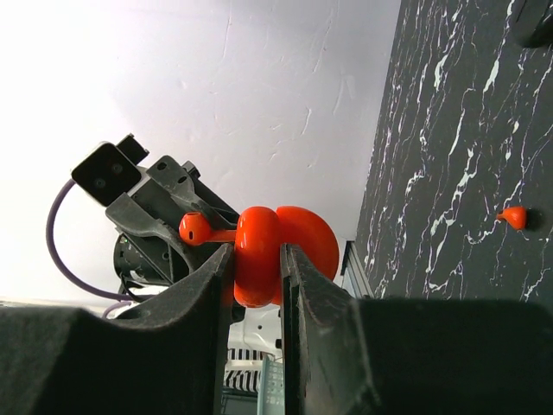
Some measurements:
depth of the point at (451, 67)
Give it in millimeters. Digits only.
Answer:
384
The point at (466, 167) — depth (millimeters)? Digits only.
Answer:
329
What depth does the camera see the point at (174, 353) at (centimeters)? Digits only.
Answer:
5.4
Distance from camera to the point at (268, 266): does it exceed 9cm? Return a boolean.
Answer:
true
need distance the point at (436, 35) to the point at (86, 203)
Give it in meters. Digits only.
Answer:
0.788
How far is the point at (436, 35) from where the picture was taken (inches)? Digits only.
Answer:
17.2
